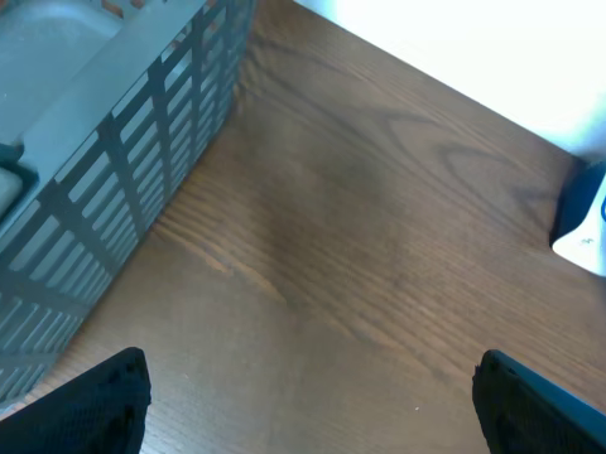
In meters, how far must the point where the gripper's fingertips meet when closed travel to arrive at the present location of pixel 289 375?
0.302

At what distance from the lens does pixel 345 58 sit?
51.3 centimetres

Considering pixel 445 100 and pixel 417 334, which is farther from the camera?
pixel 445 100

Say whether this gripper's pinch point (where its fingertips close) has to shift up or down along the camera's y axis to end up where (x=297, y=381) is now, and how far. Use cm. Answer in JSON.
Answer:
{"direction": "down", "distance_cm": 10.9}

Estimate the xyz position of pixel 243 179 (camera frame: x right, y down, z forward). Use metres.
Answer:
(-0.063, -0.050, 0.432)

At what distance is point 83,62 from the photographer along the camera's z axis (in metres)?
0.411

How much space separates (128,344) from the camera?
1.183 feet

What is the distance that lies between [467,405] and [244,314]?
239 millimetres

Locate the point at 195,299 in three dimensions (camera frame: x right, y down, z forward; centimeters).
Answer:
(-10.0, 6.8, 38.4)

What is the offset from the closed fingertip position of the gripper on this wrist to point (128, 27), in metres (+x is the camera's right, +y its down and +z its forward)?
(-0.076, -0.120, 0.082)

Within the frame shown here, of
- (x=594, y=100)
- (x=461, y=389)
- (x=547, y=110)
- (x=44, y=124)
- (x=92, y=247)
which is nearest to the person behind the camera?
(x=44, y=124)

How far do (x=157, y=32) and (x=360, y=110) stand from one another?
1.119ft

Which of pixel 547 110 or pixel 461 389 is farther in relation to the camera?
pixel 547 110

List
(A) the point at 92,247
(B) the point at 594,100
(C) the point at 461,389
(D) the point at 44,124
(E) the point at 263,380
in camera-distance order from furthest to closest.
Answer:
(B) the point at 594,100
(C) the point at 461,389
(E) the point at 263,380
(A) the point at 92,247
(D) the point at 44,124

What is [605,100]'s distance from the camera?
45.9cm

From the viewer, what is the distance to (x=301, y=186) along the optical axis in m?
0.444

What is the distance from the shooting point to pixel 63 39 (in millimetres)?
414

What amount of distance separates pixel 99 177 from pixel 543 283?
0.470 m

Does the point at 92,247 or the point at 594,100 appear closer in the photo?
the point at 92,247

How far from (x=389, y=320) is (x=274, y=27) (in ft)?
1.233

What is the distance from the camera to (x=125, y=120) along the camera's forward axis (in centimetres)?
18.5

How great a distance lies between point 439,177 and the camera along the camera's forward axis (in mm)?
484

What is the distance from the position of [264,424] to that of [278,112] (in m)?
0.323

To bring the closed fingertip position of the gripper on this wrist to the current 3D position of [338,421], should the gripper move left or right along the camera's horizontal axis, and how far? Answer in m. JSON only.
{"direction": "right", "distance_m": 0.032}

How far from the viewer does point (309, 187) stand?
1.461 ft

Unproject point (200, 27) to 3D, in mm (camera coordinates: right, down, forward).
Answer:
(-52, -102, 208)

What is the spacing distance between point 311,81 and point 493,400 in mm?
458
